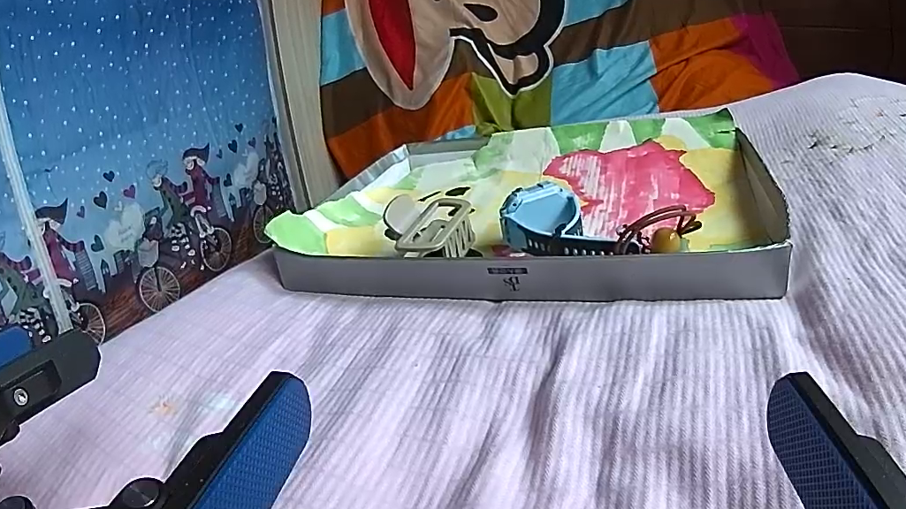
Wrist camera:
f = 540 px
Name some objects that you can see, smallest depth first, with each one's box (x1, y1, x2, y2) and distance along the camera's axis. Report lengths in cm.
shallow gray box: [272, 132, 792, 301], 28.0 cm
blue wristwatch: [500, 180, 642, 256], 37.1 cm
brown beaded hair tie: [613, 205, 702, 254], 38.3 cm

